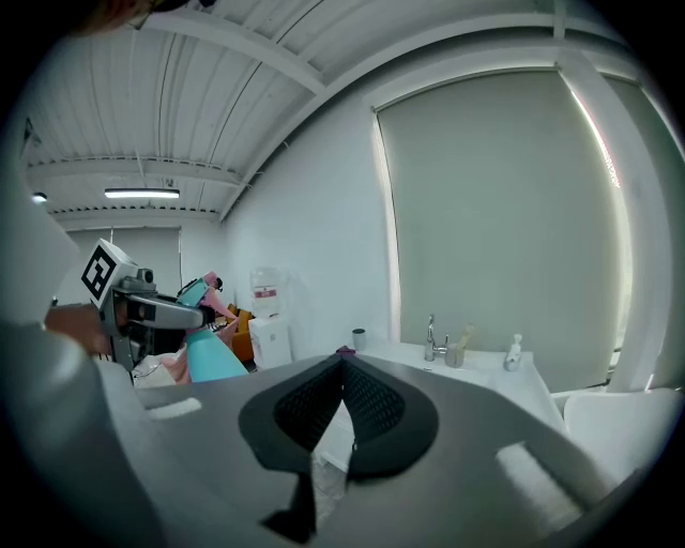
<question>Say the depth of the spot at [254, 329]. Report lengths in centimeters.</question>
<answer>I'd estimate 127.2 centimeters.</answer>
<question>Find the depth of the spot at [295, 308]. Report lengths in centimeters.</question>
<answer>Maybe 146.6 centimeters.</answer>
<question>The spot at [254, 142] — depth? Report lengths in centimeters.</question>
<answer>Roughly 151.6 centimeters.</answer>
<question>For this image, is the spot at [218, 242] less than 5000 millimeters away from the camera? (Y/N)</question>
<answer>Y</answer>
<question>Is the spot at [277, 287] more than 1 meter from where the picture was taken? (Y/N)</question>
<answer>Y</answer>
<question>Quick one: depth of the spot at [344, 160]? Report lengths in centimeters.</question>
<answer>That's 102.2 centimeters.</answer>
